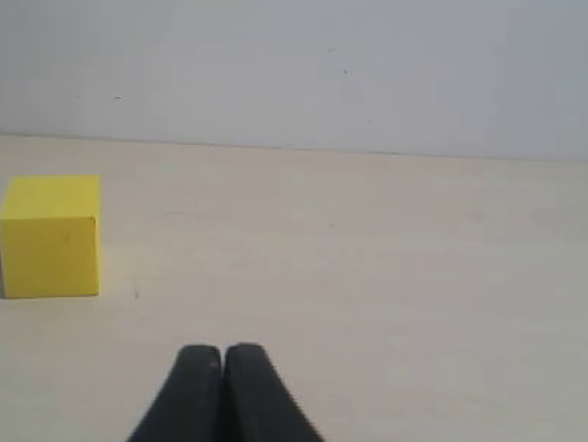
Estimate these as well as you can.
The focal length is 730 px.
For this image, is the camera closer to the spot at pixel (351, 53) or not, when compared with the yellow cube seen at (49, 236)? True or false? Answer: False
For this image, is the camera closer to the spot at pixel (379, 209) or not, when compared with the spot at pixel (197, 306)? True or false? Answer: False
For this image, is the camera closer to the spot at pixel (172, 196) or not, when compared with the spot at pixel (130, 305)? True or false? Answer: False
What's the spatial distance between the yellow cube seen at (49, 236) and the spot at pixel (202, 315)? Round it. Answer: ~10 cm
What is the distance between the camera and the spot at pixel (202, 315)? Round it. Answer: ~44 cm
I'd like the distance from the camera to the spot at pixel (38, 209). Round it. Answer: ~43 cm
